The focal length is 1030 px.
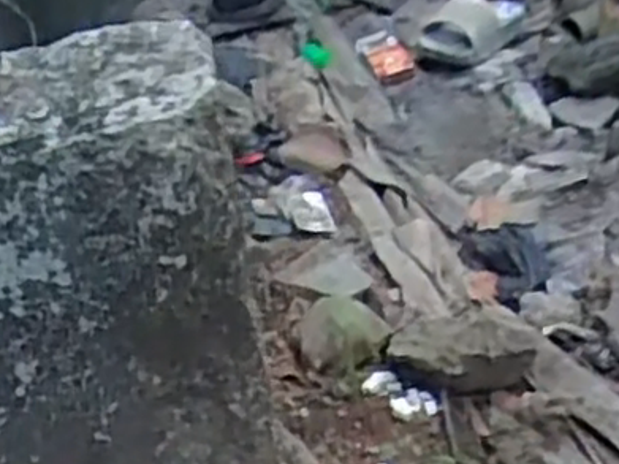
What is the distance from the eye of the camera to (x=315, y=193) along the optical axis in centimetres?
121.5

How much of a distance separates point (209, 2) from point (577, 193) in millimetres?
809

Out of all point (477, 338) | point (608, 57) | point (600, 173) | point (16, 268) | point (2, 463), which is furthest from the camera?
point (608, 57)

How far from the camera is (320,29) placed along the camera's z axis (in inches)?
64.87

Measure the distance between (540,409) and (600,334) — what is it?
0.561ft

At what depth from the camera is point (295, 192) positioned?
1.209m

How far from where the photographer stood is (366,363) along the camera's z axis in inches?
37.00

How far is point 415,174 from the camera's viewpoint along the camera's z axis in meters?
1.333

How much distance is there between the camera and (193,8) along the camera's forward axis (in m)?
1.865

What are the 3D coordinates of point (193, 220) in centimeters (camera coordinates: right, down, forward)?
(-7.2, -0.7, 64.8)

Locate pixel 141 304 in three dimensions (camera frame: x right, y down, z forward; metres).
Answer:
(-0.109, 0.047, 0.665)

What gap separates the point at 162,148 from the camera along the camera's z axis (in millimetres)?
629

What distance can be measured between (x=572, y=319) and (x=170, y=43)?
51.2 centimetres

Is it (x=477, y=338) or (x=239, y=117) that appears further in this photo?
(x=239, y=117)

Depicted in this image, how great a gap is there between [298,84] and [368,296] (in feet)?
1.742

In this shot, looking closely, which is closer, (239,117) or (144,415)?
(144,415)

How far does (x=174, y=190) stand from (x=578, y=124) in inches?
35.25

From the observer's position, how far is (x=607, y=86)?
145.5 cm

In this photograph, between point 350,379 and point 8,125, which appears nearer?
point 8,125

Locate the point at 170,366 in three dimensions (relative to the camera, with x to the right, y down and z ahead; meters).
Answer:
(-0.095, 0.091, 0.694)

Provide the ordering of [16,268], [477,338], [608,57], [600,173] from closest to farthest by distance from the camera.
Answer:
1. [16,268]
2. [477,338]
3. [600,173]
4. [608,57]

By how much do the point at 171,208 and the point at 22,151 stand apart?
9.5 centimetres

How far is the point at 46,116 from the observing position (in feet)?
2.192
